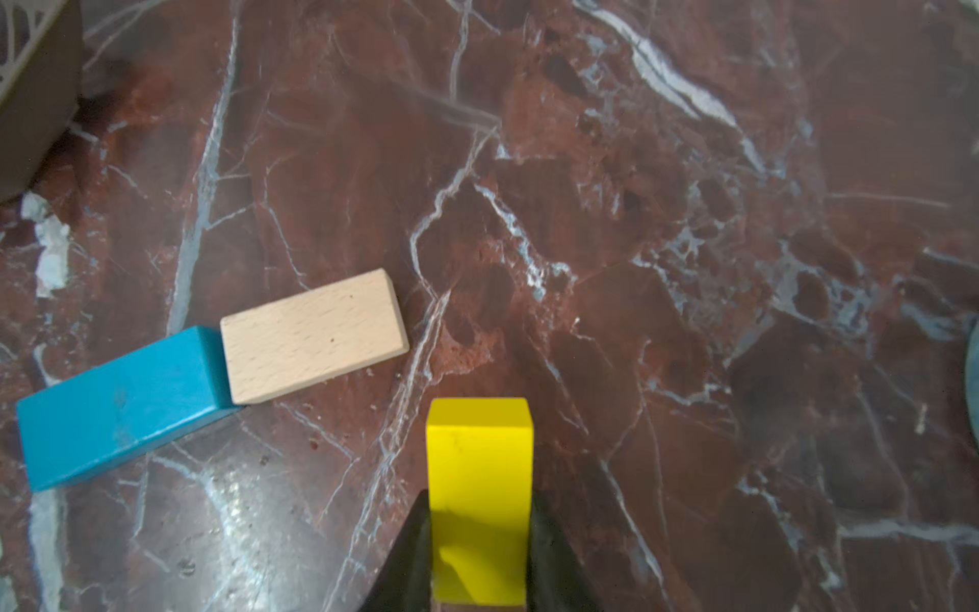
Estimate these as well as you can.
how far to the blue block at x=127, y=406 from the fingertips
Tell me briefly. The gap is 0.119 m.
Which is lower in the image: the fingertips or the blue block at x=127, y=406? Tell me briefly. In the image, the fingertips appear lower than the blue block at x=127, y=406.
